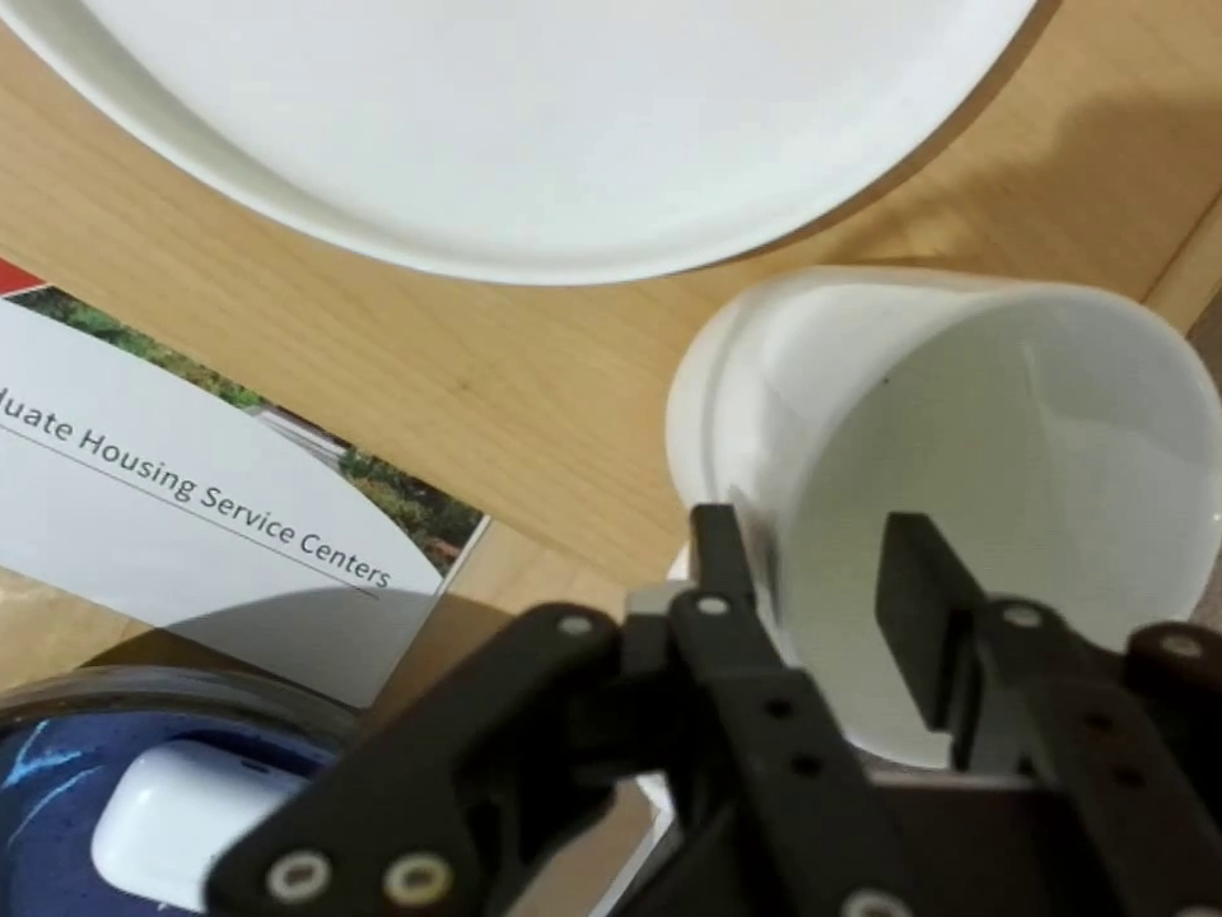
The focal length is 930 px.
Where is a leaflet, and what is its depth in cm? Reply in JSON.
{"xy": [162, 470], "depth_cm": 25.5}
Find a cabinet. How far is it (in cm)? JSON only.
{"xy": [518, 395], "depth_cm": 24.1}
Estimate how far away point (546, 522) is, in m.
0.254
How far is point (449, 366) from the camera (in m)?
0.234
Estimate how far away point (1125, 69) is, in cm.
25.3
